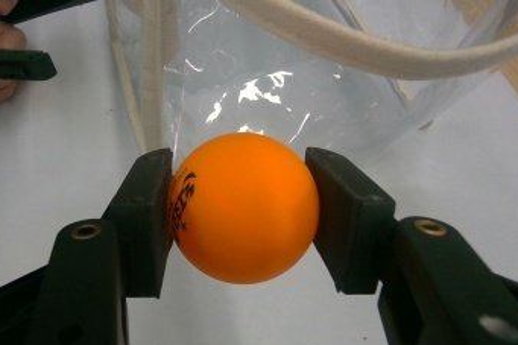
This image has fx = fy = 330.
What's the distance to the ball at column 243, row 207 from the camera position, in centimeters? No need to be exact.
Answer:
The ball at column 243, row 207 sits about 8 cm away.
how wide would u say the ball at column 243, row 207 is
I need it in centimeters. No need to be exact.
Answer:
4 cm
